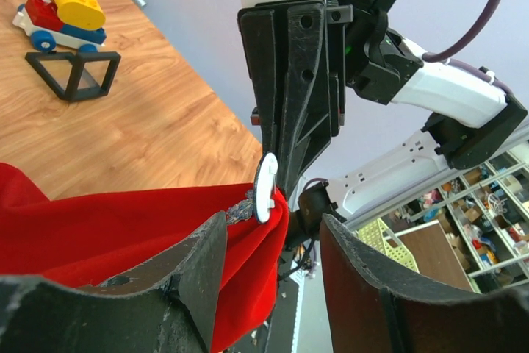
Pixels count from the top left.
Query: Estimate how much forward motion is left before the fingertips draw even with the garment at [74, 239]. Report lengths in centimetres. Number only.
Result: 5.0
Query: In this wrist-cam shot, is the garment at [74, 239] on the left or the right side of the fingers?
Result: left
